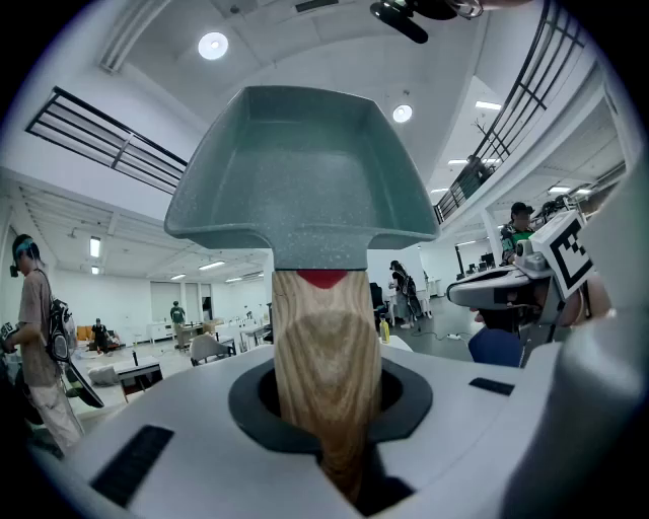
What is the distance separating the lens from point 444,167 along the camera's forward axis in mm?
5121

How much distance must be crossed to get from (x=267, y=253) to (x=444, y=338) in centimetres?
442.2

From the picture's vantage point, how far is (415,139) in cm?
390.5

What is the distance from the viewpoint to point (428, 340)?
7.020 ft

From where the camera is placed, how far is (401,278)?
10.327 ft

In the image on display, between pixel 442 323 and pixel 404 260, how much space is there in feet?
6.348

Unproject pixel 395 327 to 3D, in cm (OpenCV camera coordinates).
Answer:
(167.1, 154.0, 316.6)

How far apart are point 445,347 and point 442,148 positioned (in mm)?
6394

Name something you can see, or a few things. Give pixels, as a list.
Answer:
- pan (305, 173)

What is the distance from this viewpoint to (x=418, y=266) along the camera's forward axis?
3853 millimetres

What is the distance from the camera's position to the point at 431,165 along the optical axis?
16.268 ft

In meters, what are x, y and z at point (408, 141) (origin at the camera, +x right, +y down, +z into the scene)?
(2.899, -4.104, 4.043)

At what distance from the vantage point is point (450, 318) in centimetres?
270.7

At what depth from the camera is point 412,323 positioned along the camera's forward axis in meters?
2.982
